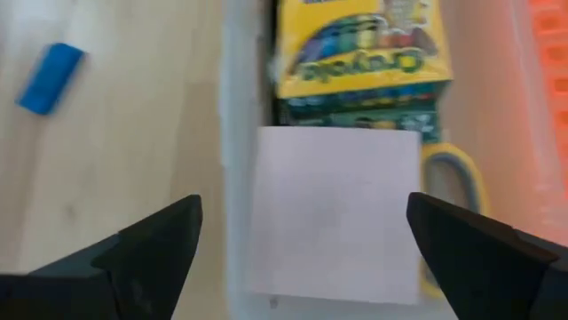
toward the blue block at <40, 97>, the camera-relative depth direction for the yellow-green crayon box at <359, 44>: farther
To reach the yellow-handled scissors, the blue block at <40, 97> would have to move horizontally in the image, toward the right.
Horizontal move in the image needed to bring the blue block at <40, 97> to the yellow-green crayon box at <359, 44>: right.
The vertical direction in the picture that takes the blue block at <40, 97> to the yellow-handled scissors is down.
